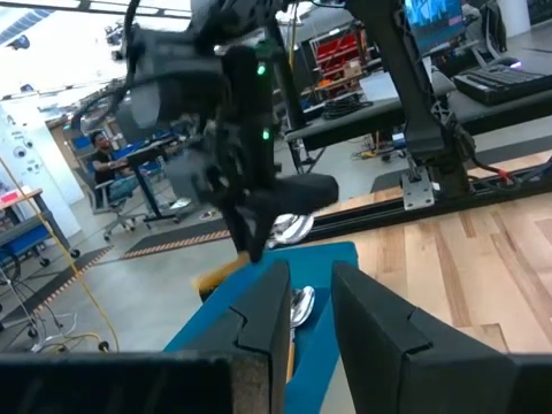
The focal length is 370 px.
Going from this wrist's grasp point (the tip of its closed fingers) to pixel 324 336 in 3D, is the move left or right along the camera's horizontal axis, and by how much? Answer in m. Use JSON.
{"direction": "right", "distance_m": 0.039}

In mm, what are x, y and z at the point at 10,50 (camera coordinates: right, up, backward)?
(-3334, 1975, -4658)

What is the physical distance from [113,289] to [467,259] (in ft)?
11.134

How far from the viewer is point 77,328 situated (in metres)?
2.845

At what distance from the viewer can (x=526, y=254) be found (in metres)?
0.455

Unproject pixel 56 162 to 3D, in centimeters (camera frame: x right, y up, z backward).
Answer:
(-310.1, 62.7, -524.9)

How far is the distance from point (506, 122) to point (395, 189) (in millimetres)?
353

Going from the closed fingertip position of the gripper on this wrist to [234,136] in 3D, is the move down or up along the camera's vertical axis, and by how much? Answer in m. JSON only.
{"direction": "up", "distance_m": 0.084}

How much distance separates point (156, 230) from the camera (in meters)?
4.528

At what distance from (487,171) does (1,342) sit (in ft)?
11.315

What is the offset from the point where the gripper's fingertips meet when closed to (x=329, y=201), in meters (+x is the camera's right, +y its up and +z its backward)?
(0.038, 0.025, -0.228)

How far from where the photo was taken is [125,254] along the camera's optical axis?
13.499 feet

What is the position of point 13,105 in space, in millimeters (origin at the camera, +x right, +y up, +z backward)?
(-3445, 1335, -4853)

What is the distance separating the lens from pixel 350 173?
12.481 ft

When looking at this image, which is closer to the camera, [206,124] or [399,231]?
[206,124]

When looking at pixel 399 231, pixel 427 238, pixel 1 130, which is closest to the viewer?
pixel 427 238

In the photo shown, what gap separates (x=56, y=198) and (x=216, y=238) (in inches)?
116.40

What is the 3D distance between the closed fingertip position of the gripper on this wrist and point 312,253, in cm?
43.3

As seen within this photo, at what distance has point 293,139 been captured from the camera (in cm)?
108.7

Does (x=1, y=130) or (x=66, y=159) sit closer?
(x=1, y=130)

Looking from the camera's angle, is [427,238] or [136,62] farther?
[427,238]

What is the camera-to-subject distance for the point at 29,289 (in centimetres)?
390.4

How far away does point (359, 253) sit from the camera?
0.607 m

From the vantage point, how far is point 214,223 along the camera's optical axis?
13.214 ft

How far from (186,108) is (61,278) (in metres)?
4.462

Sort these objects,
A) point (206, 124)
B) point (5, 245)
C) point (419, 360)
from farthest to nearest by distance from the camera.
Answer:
point (5, 245) → point (206, 124) → point (419, 360)

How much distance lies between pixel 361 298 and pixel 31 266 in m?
5.540
